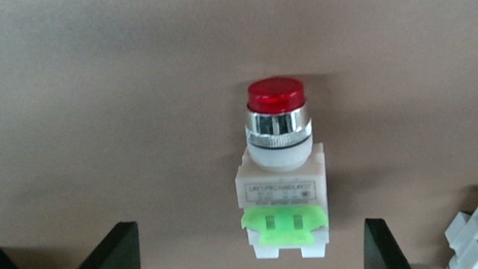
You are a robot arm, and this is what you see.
**How do I reposition the tool tip sideways and up or down so it's aimed at the red cap near column 276, row 95?
(A) 10 mm to the right; 57 mm up
(B) 10 mm to the right; 57 mm down**
(A)

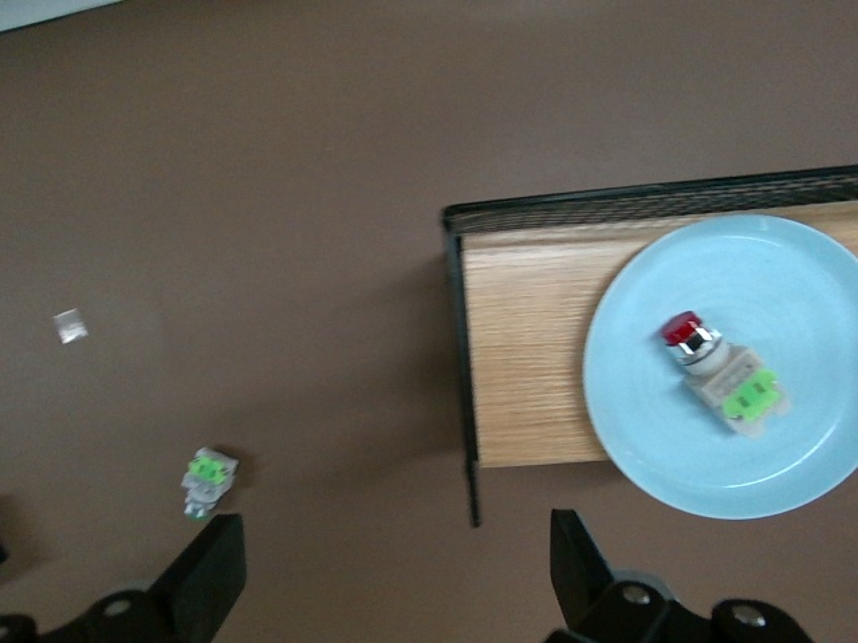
**How do I reposition the tool tip sideways and up or down so it's aimed at the pale blue plate near column 767, row 280?
(A) 217 mm to the right; 77 mm up
(B) 217 mm to the left; 77 mm up
(C) 217 mm to the left; 77 mm down
(D) 217 mm to the right; 77 mm down**
(A)

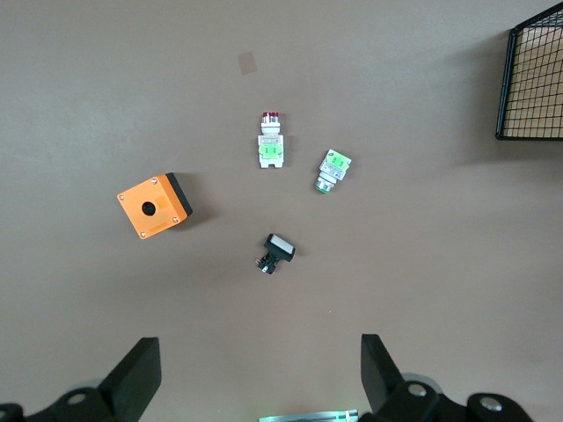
**How do I reposition the tool tip sideways and up or down so it's aimed at the orange box near column 155, row 206?
(A) 182 mm to the right; 45 mm down
(B) 182 mm to the right; 45 mm up
(C) 182 mm to the left; 45 mm down
(D) 182 mm to the left; 45 mm up**
(D)

